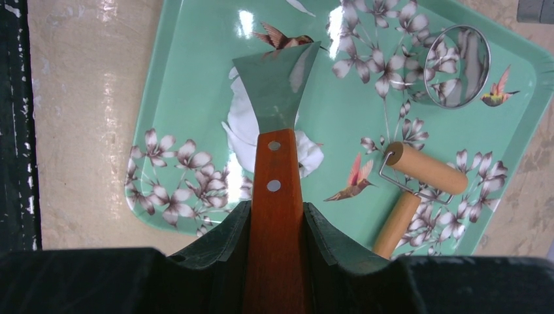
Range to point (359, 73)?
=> Its depth is about 29.9 centimetres.
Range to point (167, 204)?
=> Its depth is about 29.3 centimetres.
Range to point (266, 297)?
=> Its depth is about 9.3 centimetres.
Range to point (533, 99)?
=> Its depth is about 36.0 centimetres.
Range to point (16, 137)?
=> Its depth is about 24.7 centimetres.
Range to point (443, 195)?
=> Its depth is about 37.0 centimetres.
